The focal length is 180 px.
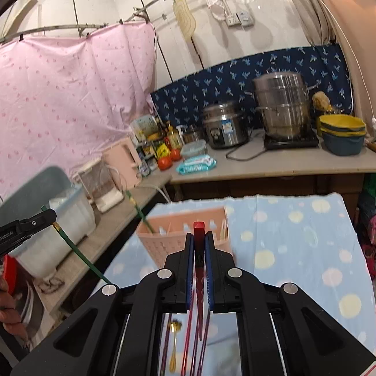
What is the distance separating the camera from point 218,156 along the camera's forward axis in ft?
3.133

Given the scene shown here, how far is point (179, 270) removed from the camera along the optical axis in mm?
78

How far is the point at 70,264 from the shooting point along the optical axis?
499 millimetres

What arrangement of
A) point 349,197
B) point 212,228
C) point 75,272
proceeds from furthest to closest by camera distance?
point 349,197, point 75,272, point 212,228

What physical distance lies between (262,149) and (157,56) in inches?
45.85

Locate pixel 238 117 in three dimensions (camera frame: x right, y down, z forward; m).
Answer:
(0.275, -0.394, 0.917)

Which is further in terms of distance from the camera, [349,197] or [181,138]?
[181,138]

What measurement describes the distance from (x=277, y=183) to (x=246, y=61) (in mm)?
792

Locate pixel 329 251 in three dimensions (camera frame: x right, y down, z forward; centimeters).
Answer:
(32.2, 14.5, 29.6)

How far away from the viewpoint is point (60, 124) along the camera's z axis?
72.1cm

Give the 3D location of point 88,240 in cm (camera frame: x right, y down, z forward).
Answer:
(-38.8, 19.9, 59.7)

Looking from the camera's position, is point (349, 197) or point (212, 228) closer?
point (212, 228)

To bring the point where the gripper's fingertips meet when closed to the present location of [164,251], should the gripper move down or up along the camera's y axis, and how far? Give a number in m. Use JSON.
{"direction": "down", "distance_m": 0.092}

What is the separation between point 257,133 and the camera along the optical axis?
3.726 feet

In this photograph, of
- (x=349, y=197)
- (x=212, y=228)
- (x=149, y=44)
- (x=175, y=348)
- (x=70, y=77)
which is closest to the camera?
(x=175, y=348)

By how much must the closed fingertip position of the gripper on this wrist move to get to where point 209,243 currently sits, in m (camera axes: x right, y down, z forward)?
(0.003, -0.008, -0.026)

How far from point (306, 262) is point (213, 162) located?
61.2cm

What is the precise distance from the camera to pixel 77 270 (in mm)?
455

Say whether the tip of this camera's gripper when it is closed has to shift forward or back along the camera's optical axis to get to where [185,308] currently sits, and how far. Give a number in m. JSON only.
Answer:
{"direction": "back", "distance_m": 0.068}

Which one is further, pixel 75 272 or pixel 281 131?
pixel 281 131

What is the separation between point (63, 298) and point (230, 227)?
0.572 metres

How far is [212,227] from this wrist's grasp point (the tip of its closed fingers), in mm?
264

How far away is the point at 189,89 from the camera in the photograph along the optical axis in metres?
1.167

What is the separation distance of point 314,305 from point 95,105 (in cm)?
119.4

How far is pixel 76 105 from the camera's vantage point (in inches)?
30.90

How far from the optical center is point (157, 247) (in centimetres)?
35.9

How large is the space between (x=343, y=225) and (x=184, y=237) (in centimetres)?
41.4
